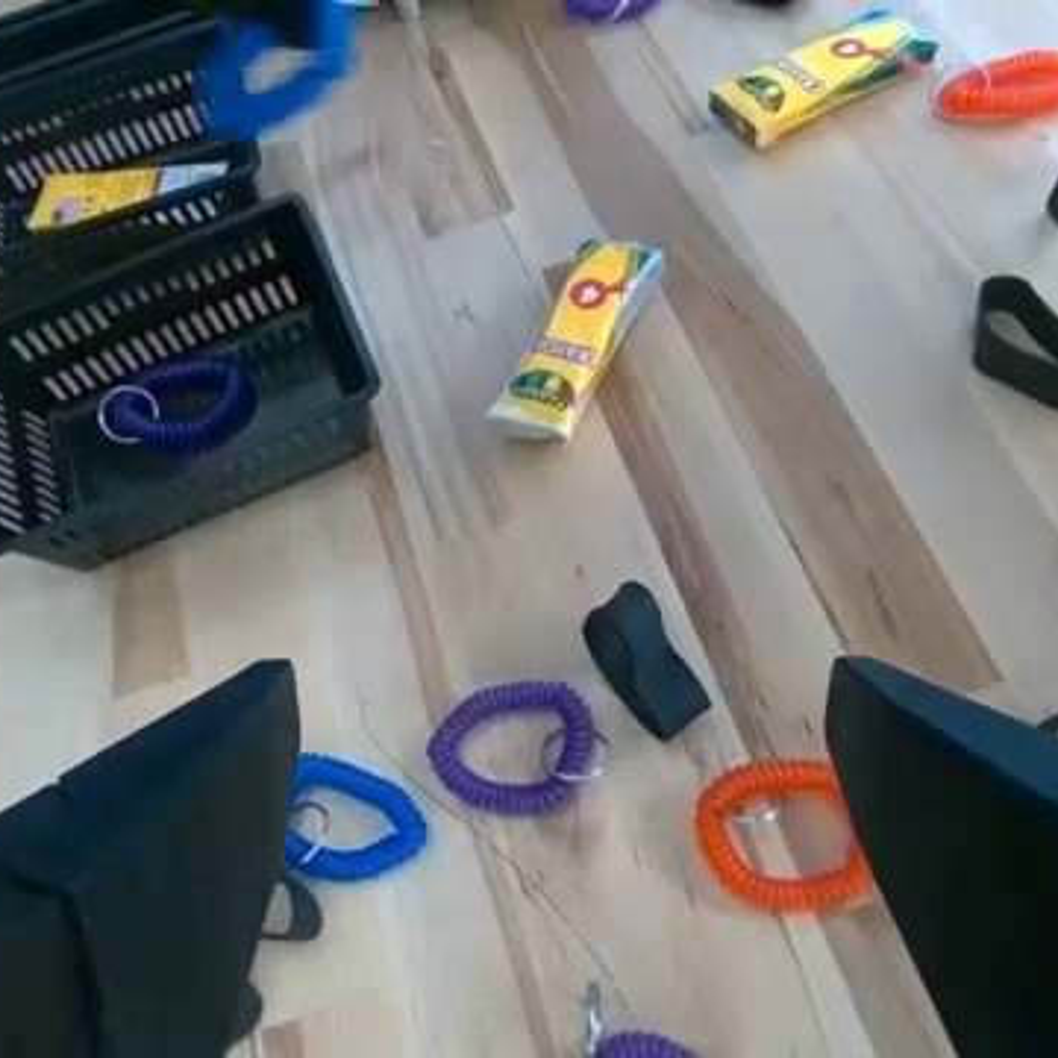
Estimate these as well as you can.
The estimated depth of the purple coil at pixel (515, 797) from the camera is 31.4 centimetres.
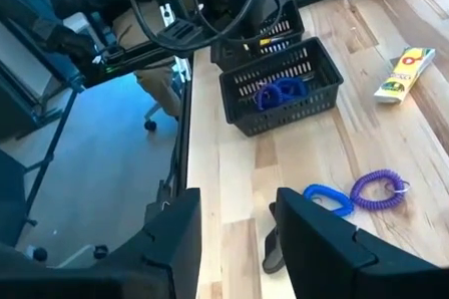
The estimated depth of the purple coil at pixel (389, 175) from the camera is 35.4 centimetres.
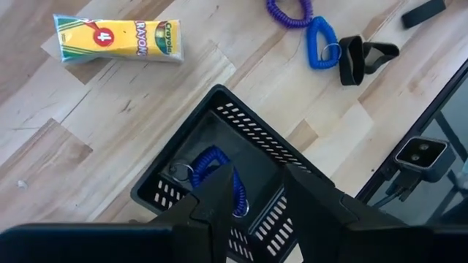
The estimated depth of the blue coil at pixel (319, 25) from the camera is 26.2 centimetres.
